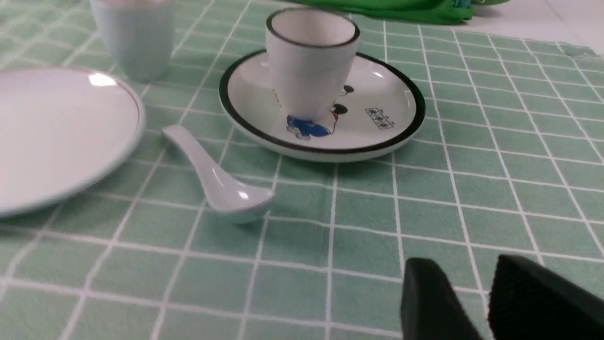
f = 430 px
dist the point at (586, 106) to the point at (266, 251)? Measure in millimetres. approximately 391 mm
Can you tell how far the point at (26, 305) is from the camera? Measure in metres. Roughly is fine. approximately 0.25 m
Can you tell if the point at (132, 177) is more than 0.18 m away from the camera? yes
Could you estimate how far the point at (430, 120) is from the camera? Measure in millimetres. approximately 419 mm
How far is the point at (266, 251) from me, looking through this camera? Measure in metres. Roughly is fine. approximately 0.29 m
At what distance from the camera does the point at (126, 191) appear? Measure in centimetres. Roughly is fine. approximately 32 cm
